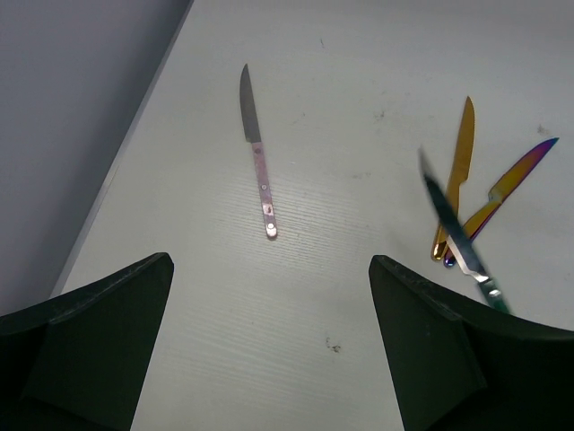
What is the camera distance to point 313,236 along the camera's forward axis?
37.3 centimetres

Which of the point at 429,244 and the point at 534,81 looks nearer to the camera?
the point at 429,244

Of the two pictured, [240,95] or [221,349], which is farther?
[240,95]

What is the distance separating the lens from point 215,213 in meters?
0.383

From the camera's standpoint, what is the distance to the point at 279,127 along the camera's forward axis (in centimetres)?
41.8

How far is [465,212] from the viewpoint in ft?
1.245

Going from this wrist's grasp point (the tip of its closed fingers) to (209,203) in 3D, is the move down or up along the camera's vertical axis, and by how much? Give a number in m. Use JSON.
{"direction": "up", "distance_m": 0.037}

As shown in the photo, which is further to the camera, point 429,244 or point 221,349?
point 429,244

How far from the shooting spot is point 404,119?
0.420 metres

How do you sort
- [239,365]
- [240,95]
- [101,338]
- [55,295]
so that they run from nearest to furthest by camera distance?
[101,338] < [239,365] < [55,295] < [240,95]

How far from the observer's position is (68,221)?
39.9 cm

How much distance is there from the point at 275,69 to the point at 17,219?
0.333m

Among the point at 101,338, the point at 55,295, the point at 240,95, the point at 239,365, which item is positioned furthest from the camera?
the point at 240,95

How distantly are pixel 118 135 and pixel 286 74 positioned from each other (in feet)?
0.737

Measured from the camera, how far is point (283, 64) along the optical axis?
44.9 cm

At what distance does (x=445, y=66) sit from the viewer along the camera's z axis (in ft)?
1.459

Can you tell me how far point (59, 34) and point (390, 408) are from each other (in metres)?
0.470

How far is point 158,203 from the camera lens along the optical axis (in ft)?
1.275

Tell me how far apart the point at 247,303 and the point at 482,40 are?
45.1 cm

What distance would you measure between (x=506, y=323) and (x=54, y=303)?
0.108m

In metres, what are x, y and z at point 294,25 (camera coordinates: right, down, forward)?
(0.015, -0.265, 0.471)

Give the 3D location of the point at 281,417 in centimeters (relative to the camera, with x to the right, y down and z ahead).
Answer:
(-0.2, 17.8, 31.7)

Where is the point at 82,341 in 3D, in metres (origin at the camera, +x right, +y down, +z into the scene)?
(-0.049, 0.030, 0.085)

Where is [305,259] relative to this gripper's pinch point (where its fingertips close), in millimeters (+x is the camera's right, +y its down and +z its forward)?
(28, 23, 216)

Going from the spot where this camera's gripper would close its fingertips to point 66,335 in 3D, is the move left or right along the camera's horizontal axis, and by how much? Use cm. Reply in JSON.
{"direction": "left", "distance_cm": 4.4}

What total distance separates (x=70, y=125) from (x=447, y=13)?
1.638 ft

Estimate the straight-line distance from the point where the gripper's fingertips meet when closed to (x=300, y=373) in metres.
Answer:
0.221
